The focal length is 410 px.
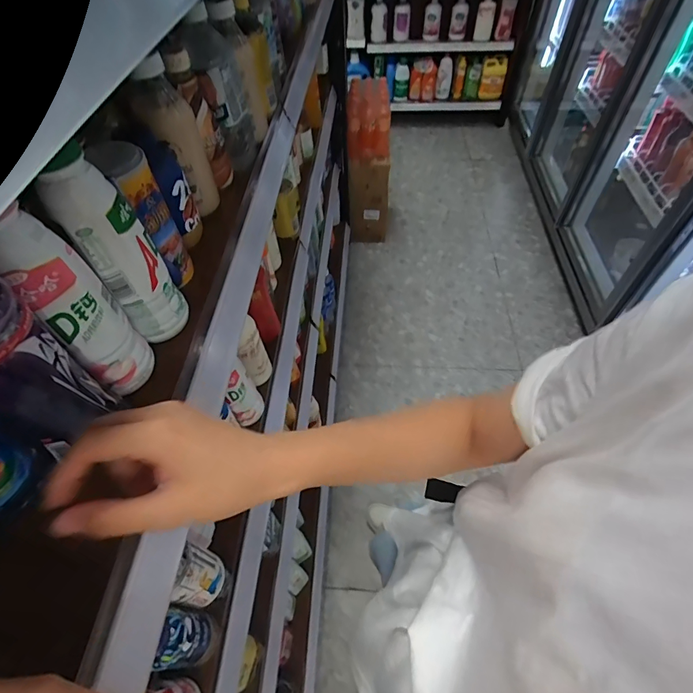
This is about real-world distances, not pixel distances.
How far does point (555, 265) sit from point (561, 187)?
55.8 centimetres

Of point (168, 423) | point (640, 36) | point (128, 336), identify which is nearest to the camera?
point (168, 423)

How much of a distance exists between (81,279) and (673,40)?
72.07 inches

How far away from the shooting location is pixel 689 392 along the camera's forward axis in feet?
0.632

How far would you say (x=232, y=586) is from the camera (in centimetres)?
55.8

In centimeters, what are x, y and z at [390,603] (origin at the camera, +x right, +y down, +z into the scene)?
(4.5, 26.5, 41.7)

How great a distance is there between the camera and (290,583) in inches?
39.53

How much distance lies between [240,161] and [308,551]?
0.978m

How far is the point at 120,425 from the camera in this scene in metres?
0.229

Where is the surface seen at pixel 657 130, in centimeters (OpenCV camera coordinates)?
(113.0, -78.7, 147.2)

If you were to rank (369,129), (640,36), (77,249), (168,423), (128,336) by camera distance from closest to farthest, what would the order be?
(168,423) < (77,249) < (128,336) < (640,36) < (369,129)

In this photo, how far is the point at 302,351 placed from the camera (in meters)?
1.153

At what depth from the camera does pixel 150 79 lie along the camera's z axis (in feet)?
1.409

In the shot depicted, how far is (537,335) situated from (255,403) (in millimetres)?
1590

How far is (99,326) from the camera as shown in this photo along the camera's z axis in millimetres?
322

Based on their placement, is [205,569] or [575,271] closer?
[205,569]

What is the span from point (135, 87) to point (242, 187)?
22.8cm

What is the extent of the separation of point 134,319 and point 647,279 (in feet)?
5.369

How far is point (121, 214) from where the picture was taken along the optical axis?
325 millimetres

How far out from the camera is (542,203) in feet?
7.523

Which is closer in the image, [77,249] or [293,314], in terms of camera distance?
[77,249]

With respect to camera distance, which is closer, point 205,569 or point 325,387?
point 205,569

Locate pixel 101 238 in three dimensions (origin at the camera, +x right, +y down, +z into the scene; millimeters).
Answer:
(-193, -85, 318)
